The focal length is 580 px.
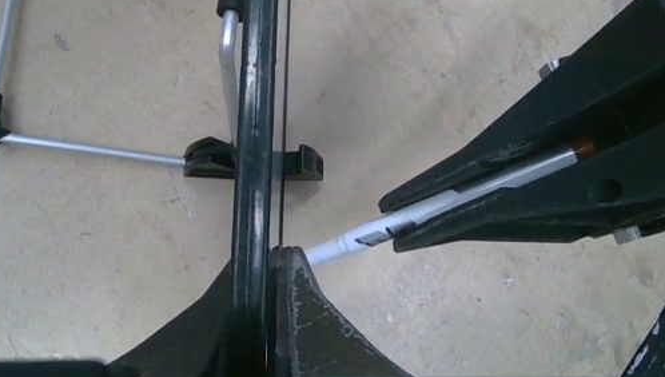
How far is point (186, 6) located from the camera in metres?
0.317

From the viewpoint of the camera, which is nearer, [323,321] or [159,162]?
[323,321]

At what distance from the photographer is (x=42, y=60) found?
11.24 inches

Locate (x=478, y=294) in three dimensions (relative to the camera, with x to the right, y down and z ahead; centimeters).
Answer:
(8.6, 6.3, 34.8)

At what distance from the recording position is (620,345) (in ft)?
1.234

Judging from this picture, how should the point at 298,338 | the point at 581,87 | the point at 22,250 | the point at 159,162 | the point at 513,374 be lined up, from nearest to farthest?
the point at 298,338 < the point at 581,87 < the point at 22,250 < the point at 159,162 < the point at 513,374

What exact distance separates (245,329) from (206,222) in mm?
207

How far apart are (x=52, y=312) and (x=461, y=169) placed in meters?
0.201

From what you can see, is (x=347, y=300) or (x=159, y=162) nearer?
(x=159, y=162)

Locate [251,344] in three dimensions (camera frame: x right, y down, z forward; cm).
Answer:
(-1.4, 2.7, 10.1)

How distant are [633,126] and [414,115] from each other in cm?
17.2

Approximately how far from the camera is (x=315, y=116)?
332mm

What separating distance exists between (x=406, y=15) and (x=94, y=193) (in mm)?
218

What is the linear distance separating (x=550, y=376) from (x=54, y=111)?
32.0cm

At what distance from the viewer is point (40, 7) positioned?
290mm

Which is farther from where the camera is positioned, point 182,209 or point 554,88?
point 182,209

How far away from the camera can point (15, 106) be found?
0.278m

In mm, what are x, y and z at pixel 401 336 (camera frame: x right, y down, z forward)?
(38, 82, 327)

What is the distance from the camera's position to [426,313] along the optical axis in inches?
13.16

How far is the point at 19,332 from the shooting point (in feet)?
0.861

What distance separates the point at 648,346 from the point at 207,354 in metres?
0.381

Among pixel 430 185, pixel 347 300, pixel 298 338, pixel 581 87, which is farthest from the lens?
pixel 347 300

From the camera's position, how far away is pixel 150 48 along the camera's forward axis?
306 millimetres
